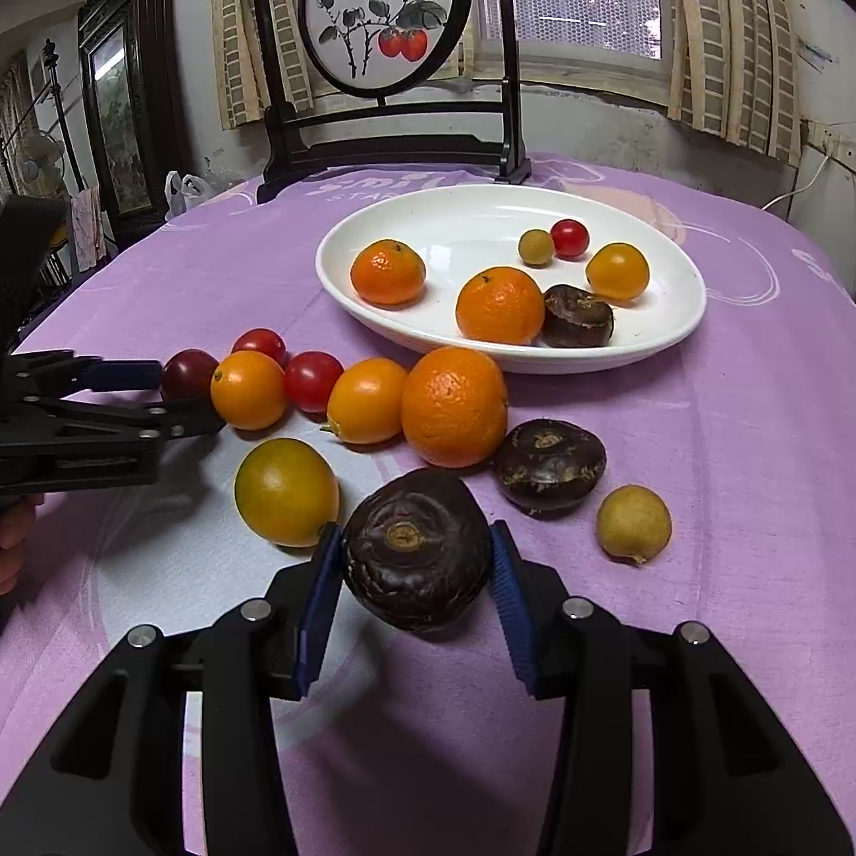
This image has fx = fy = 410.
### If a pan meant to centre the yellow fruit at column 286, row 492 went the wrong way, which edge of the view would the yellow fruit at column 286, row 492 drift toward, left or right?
left

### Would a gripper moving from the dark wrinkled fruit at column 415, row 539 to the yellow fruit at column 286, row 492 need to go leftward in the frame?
yes

